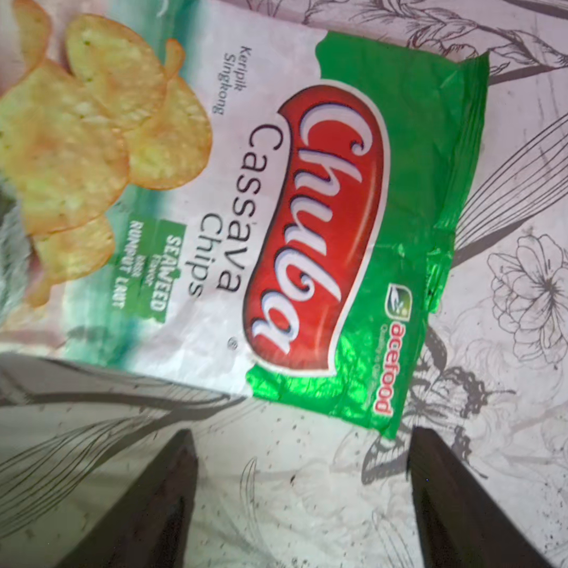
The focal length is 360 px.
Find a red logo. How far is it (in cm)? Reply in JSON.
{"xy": [324, 229], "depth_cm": 17.3}
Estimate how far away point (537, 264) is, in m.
0.19
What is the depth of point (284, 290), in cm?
17.3
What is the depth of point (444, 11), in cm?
19.2
